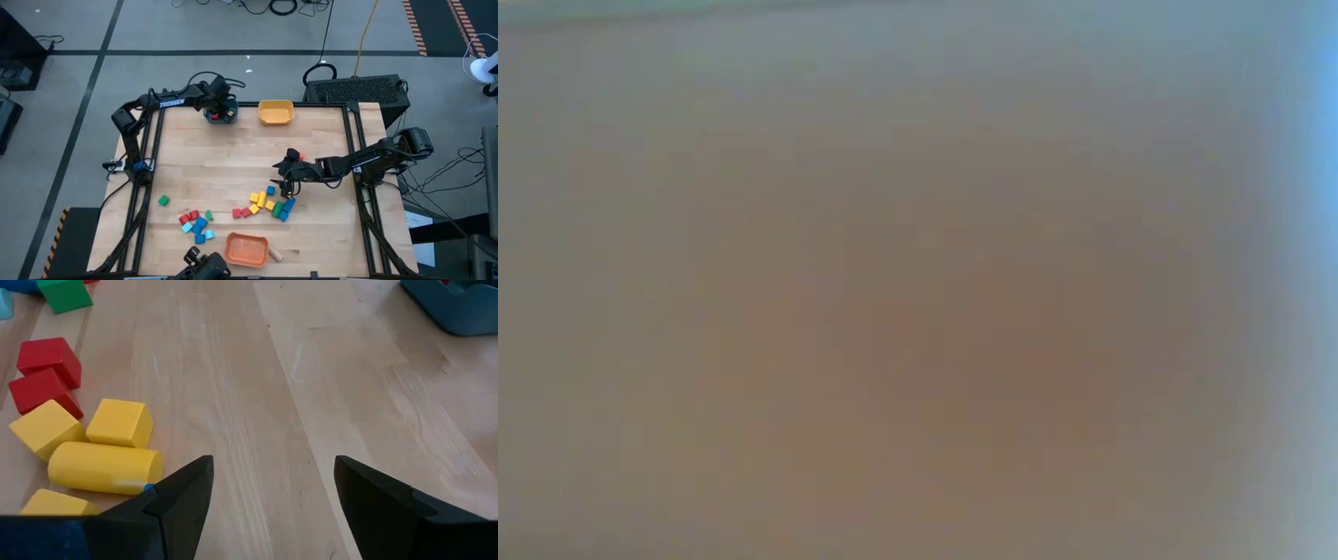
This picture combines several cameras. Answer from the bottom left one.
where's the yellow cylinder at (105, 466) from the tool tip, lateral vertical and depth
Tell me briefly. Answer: Looks like 10.0 centimetres to the left, 2.5 centimetres down and 3.8 centimetres forward.
